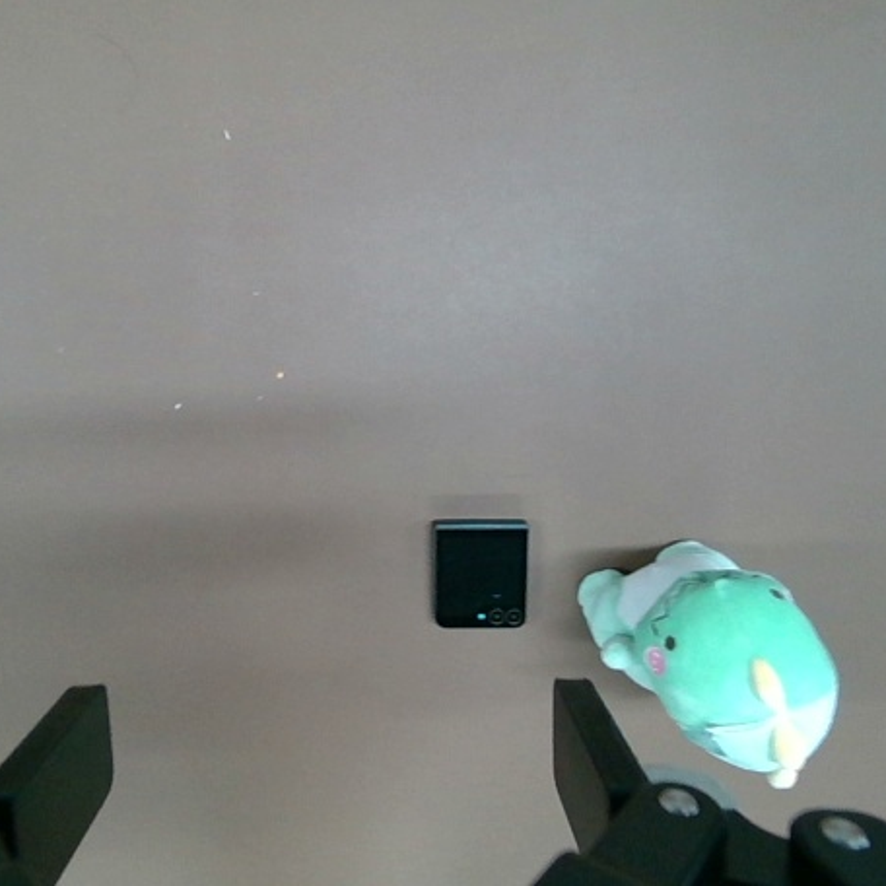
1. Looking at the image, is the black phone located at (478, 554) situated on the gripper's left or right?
Right.
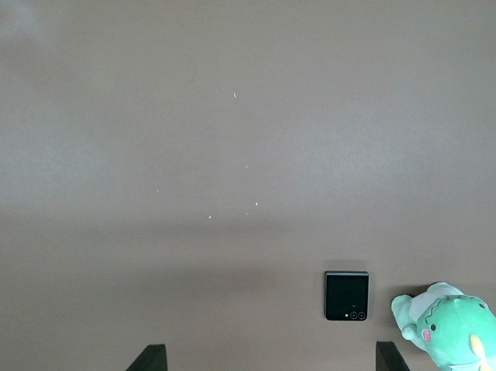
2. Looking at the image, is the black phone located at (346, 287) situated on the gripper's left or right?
Right.
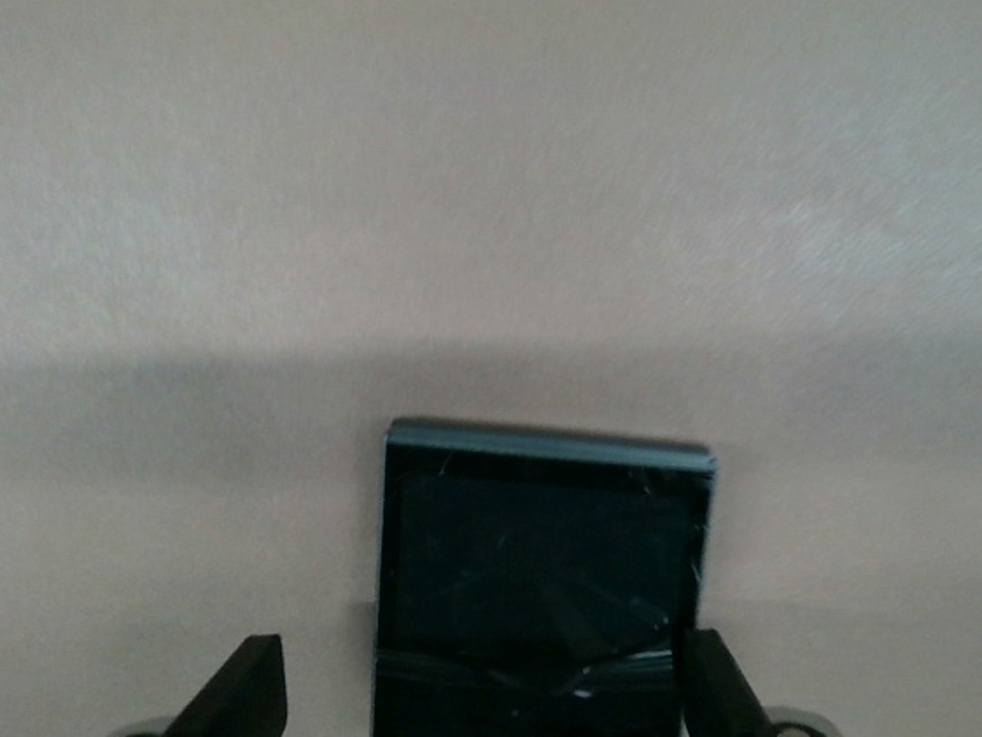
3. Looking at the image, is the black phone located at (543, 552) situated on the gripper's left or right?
Right.
